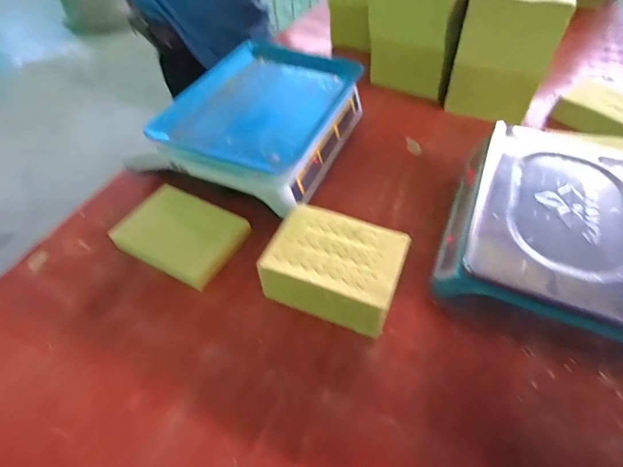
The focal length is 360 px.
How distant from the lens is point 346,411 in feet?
1.294

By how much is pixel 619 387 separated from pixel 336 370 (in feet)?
1.104

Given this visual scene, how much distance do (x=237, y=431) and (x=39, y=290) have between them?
331 mm

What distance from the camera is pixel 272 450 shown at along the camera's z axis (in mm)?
379

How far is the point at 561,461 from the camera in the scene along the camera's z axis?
0.358 metres

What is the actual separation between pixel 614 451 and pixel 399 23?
0.779 meters

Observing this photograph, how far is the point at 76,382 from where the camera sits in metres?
0.439

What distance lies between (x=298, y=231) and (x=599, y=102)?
0.645 m

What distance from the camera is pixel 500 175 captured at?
46.0 centimetres

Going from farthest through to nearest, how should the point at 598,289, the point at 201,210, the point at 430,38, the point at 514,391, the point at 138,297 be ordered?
the point at 430,38 → the point at 201,210 → the point at 138,297 → the point at 514,391 → the point at 598,289

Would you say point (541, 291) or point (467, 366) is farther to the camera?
point (467, 366)

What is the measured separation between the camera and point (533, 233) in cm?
41.2

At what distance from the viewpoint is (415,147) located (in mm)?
665

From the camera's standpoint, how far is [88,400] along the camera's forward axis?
43.0cm

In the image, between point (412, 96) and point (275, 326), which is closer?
point (275, 326)

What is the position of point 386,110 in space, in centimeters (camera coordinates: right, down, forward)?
(15.7, -25.4, 72.4)

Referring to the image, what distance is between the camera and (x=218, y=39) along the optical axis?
3.391 ft

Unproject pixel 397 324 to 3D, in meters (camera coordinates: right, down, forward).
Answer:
(0.113, 0.118, 0.456)

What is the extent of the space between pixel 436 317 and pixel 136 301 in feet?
1.309

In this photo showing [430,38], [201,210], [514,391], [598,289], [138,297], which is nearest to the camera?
[598,289]

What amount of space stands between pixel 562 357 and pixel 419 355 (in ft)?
0.585

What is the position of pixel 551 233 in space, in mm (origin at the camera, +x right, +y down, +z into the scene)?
(294, -1, 412)

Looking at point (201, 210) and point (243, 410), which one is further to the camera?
point (201, 210)
